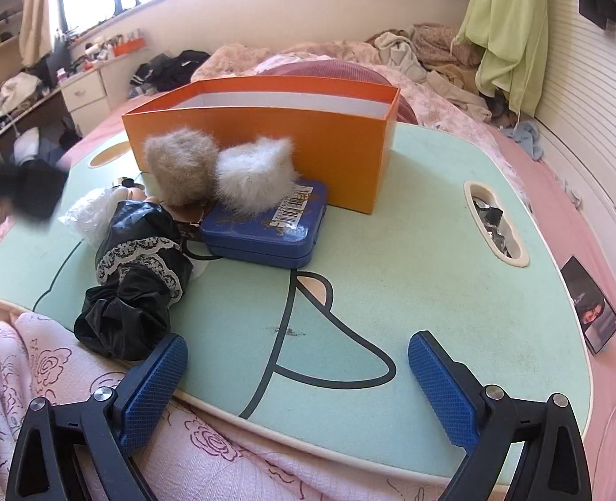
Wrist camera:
distance the pink floral blanket at [209, 466] and the orange box at [342, 147]
Round it. Spell it out. Answer: Eighteen centimetres.
How far does the camera sit from the tabletop at [430, 267]? Round it. Spell it out. Answer: Fifteen centimetres.
Give the range difference of the spot at pixel [493, 375] relative to the pink floral blanket at [209, 466]. Round it. Spell it out. Answer: Three centimetres.
The orange box at [342, 147] — depth? Round it. Spell it out. Answer: Sixteen centimetres.
Give me the depth of the blue tin at [267, 227]. Round it. Spell it out. Answer: Fourteen centimetres.
